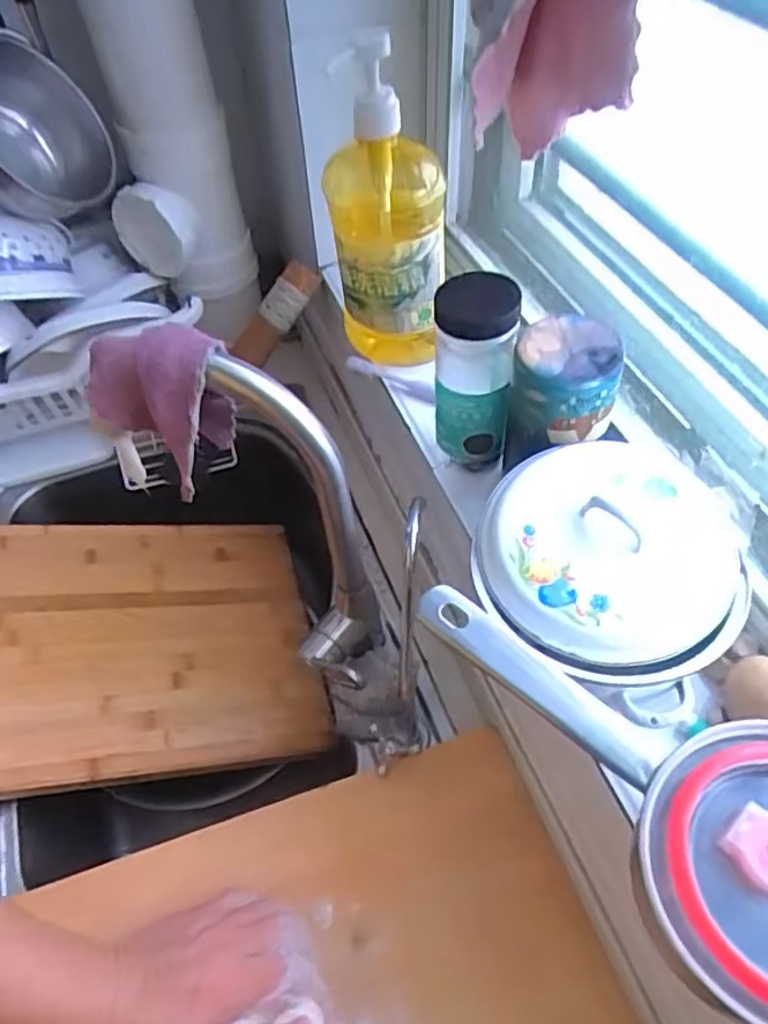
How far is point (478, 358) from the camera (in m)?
0.488
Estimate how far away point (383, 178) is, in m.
0.544
